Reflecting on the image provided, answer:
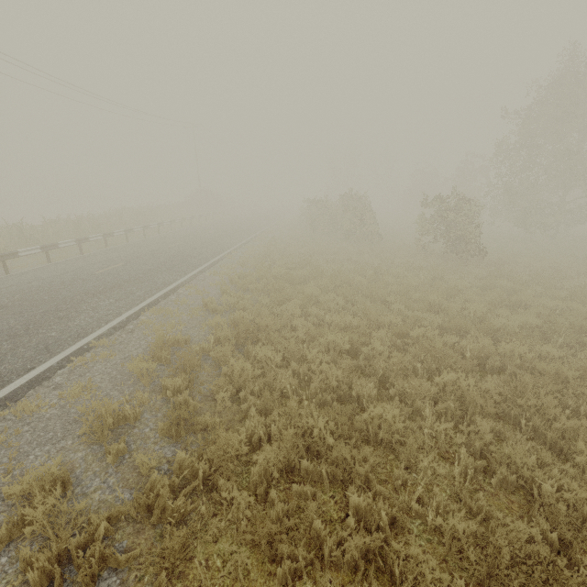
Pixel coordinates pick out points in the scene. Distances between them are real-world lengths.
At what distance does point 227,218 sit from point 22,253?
2365 centimetres

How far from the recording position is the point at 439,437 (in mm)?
4484

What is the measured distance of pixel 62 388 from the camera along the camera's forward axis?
18.1ft

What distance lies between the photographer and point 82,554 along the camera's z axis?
10.00ft

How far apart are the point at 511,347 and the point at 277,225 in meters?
25.9

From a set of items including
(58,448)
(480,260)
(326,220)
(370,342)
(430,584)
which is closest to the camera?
(430,584)

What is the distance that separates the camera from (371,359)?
6719 millimetres

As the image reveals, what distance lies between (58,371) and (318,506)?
5691mm

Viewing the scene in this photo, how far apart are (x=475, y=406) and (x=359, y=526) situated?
9.19 feet

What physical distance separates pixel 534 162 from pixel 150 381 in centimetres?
2653

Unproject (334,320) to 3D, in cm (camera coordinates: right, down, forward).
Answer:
(111, 73, 796)

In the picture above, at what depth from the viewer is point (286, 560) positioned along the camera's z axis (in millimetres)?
2910

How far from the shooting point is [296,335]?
705cm

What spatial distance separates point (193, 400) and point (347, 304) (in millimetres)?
6116

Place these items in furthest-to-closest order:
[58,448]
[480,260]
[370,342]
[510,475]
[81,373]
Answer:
[480,260]
[370,342]
[81,373]
[58,448]
[510,475]

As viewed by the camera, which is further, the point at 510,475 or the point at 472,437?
the point at 472,437

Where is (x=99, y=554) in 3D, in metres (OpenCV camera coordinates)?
(-1.90, 2.56, 2.88)

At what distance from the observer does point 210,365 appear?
249 inches

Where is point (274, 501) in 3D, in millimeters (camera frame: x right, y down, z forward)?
(-233, 2578, 3643)

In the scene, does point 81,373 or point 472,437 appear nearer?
point 472,437

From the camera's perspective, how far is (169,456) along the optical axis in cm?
420

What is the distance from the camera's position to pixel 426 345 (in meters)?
6.26

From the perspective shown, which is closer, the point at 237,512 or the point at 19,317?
the point at 237,512
